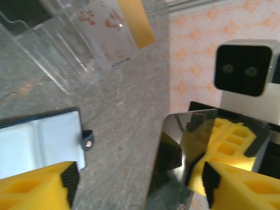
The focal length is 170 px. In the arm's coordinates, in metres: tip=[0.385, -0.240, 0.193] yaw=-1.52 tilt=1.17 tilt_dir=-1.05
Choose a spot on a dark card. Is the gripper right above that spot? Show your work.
Dark card: at (175, 169)
Where the gripper would land: (140, 169)
Offset right in the picture ≈ 0.004 m
Offset up in the picture ≈ 0.002 m
Picture right, in the arm's axes = (cos(yaw), sin(yaw)) = (cos(-1.52), sin(-1.52)) = (0.051, -0.999)
Picture up, in the arm's axes = (-sin(yaw), cos(yaw)) = (0.999, 0.051)
Move = offset right · picture right + offset up · picture up = 0.004 · (0.051, -0.999) + 0.002 · (0.999, 0.051) = (0.002, -0.004) m
Target = tip + move = (0.385, -0.240) + (0.002, -0.004) = (0.387, -0.244) m
Distance to move = √(0.002² + (-0.004)²) = 0.004 m
Lined up (within 0.02 m)? 0.004 < 0.02, so yes
